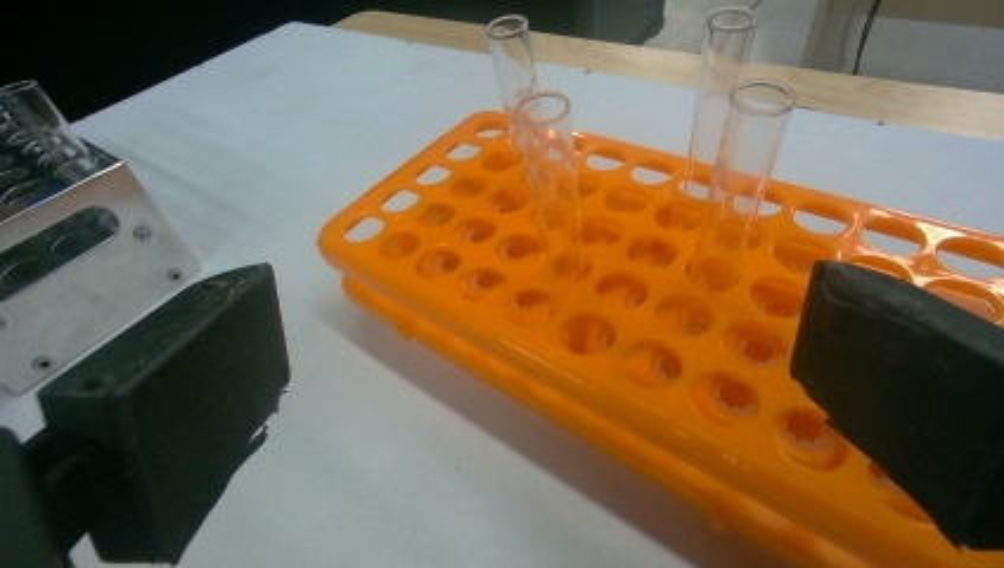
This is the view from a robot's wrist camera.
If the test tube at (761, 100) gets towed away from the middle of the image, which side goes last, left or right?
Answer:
Left
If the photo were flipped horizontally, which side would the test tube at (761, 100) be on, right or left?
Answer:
Left
